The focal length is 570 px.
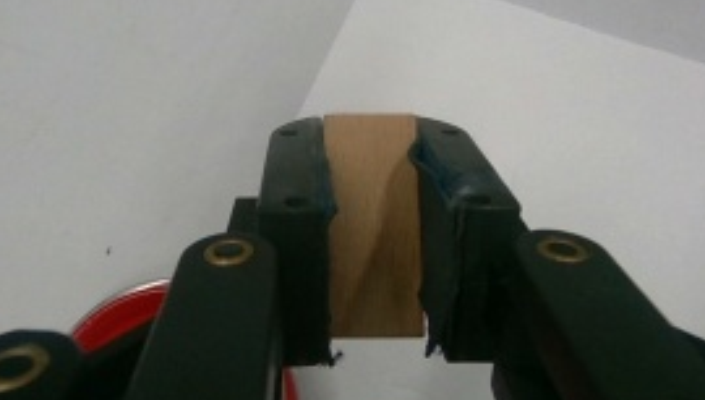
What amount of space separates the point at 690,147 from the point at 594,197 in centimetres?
3.5

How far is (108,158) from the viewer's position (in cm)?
19.5

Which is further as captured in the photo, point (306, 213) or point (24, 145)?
point (24, 145)

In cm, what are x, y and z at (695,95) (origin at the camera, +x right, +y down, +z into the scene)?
(11.1, -3.4, 18.6)

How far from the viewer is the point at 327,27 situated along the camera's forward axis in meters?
0.204

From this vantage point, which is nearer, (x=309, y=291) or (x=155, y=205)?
(x=309, y=291)

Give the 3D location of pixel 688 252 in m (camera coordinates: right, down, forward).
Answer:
(0.101, 0.016, 0.172)

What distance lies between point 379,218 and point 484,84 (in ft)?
0.359

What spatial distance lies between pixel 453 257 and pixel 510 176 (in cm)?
10.6

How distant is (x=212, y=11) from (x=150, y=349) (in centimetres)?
17.5

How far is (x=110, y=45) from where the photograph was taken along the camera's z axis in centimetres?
20.8

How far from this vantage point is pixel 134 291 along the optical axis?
16.8cm

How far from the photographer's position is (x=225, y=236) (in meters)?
0.081

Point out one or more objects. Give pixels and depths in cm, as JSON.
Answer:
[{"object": "white paper sheet", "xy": [594, 139], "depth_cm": 18.5}, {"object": "small wooden block", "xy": [374, 220], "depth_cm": 10.0}]

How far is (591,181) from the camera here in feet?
0.593

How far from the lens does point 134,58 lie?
0.675ft

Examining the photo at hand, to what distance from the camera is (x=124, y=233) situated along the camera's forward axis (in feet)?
0.613

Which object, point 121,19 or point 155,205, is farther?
point 121,19
